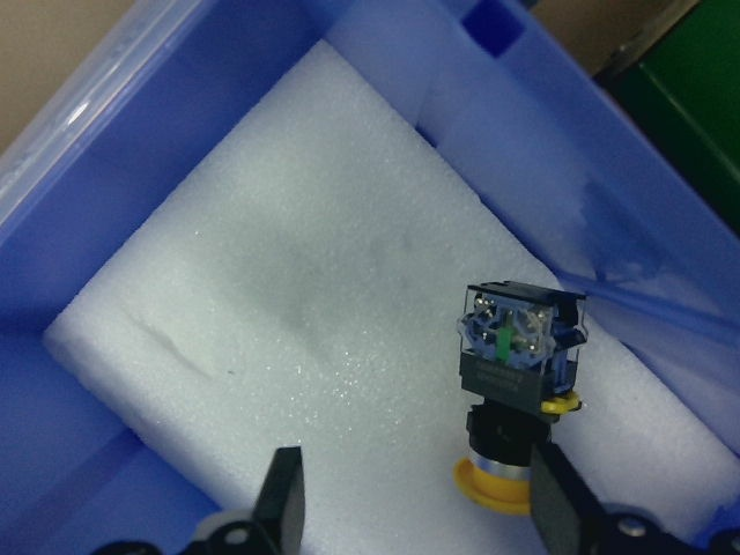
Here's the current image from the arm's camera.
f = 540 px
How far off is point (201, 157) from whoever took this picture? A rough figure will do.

21 cm

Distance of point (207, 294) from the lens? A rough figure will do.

22 cm

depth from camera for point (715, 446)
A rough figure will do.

22 cm

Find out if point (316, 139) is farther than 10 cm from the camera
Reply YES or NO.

YES

